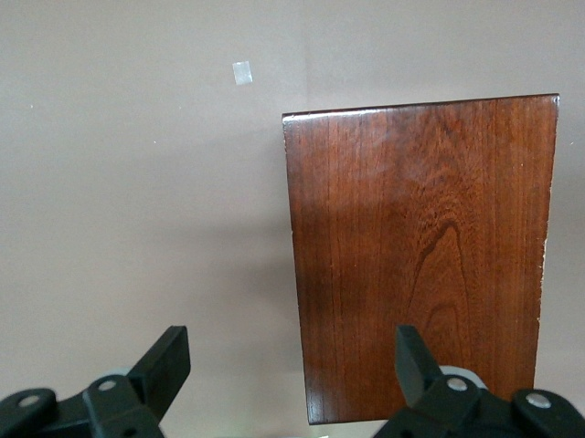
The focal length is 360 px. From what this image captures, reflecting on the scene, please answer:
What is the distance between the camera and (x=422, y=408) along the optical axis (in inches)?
4.00

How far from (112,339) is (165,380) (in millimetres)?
567

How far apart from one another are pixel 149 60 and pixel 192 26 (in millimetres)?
78

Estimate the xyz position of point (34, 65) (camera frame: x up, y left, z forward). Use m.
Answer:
(0.228, 0.376, 0.506)

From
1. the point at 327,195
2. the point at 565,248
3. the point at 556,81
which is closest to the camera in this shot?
the point at 327,195

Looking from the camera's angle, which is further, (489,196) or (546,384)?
(546,384)

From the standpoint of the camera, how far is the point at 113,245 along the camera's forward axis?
570 mm

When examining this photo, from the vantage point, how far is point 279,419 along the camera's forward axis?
65.6 cm

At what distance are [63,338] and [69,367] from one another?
0.057 metres

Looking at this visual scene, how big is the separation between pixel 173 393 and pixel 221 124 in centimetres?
45.1

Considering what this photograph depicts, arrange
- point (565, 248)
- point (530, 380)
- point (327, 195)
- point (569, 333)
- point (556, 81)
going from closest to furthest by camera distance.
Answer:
1. point (327, 195)
2. point (530, 380)
3. point (556, 81)
4. point (565, 248)
5. point (569, 333)

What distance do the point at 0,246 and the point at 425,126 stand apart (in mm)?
658

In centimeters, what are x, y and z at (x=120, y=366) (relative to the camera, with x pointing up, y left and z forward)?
(-25.3, 30.9, 62.0)

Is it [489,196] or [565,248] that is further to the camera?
[565,248]

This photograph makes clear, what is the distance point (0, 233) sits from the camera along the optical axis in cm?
56.4

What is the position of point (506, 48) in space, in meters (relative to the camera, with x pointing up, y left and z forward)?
(0.251, -0.305, 0.505)

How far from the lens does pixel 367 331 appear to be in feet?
1.235

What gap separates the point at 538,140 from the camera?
0.332 meters

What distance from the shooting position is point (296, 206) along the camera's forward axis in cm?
34.3

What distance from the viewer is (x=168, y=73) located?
1.676 ft

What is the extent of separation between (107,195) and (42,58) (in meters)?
0.211

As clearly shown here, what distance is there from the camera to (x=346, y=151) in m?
0.332

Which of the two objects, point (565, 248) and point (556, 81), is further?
point (565, 248)
